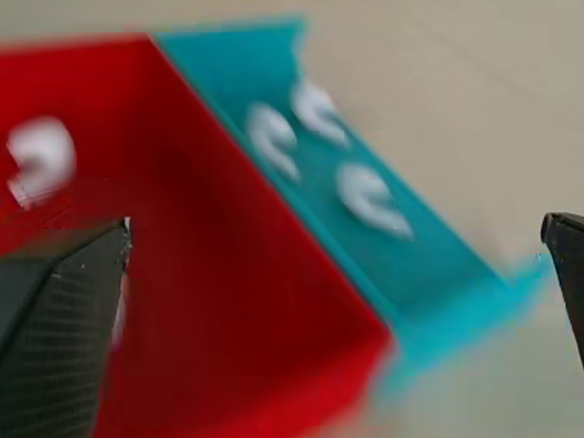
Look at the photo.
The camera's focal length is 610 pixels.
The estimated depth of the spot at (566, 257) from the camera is 9.6cm.
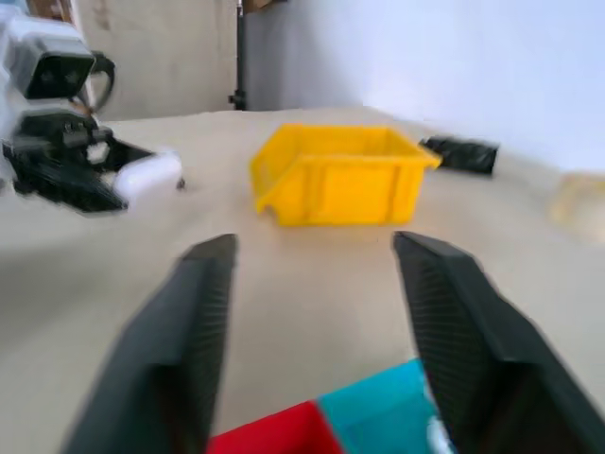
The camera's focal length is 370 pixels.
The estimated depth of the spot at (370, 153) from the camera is 48.2cm.
